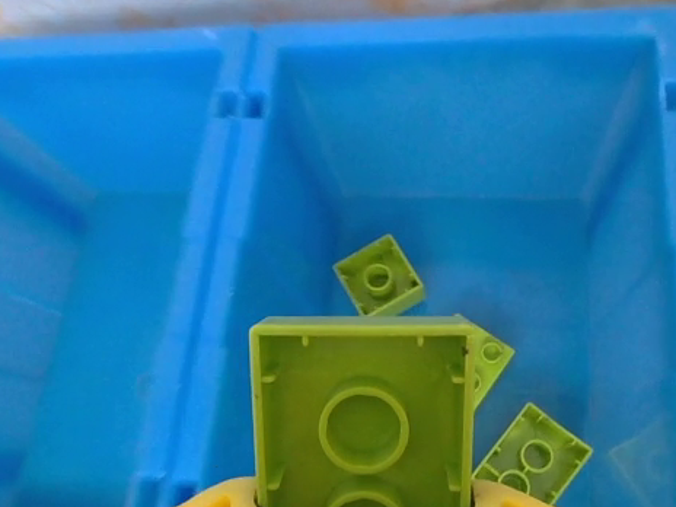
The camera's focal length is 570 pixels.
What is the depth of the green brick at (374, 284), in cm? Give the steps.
Physical size ≈ 3.2 cm
Edge pixels: (352, 298), (410, 264)
Size in the image = √((410 − 352)² + (298 − 264)²) = 67 px
Distance = focal length × physical size / size in the image = 570 × 3.2 / 67 = 27.2 cm
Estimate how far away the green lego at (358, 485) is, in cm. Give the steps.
Physical size ≈ 3.0 cm
Edge pixels: (258, 485), (469, 485)
Size in the image = 469 − 258 = 211 px
Distance = focal length × physical size / size in the image = 570 × 3.0 / 211 = 8.1 cm
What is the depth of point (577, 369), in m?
0.262
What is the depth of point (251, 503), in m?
0.082
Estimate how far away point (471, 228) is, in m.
0.294
